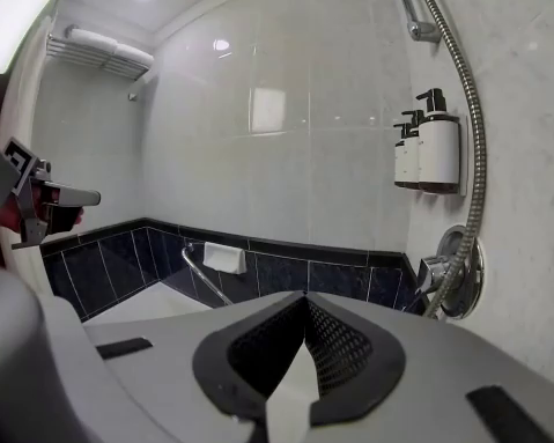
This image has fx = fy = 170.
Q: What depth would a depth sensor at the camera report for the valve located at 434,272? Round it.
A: 19 cm
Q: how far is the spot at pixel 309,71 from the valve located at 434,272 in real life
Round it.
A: 67 cm
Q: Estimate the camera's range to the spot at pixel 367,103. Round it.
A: 42 cm
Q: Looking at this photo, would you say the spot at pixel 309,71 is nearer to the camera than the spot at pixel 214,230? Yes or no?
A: yes
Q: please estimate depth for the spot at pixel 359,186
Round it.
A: 50 cm
